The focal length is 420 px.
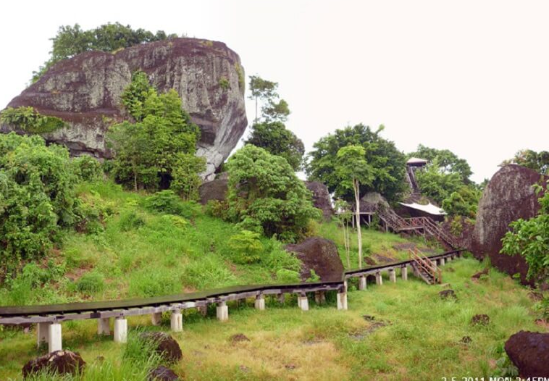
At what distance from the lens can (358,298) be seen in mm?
16400

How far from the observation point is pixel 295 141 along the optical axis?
1433 inches

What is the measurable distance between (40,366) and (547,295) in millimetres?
16375

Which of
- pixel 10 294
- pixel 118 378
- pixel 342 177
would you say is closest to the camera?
pixel 118 378

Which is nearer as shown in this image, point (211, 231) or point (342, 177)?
point (211, 231)

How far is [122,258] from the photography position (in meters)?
15.9

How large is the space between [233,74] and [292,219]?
15.3m

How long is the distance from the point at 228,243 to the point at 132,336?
11.9 meters

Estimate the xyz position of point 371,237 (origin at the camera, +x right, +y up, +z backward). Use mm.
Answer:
(6906, -3338, -30089)

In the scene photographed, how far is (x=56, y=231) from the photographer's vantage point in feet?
51.5

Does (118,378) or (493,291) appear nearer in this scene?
(118,378)

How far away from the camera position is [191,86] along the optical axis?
3052cm

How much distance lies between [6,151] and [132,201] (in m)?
6.80

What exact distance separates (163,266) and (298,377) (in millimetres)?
10184

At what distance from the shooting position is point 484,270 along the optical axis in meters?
20.3

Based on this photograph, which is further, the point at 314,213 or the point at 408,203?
the point at 408,203

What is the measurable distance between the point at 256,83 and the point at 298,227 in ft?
64.0

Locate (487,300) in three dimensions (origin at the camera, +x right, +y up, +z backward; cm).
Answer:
(771, -401, -1532)

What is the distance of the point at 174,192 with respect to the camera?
2375 cm

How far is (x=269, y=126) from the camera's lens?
111ft

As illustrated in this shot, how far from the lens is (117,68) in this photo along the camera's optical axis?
30535 mm

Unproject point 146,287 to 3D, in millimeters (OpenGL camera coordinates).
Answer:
(-4205, -3205, -13789)

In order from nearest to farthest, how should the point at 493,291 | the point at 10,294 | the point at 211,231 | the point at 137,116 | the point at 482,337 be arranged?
the point at 482,337 < the point at 10,294 < the point at 493,291 < the point at 211,231 < the point at 137,116
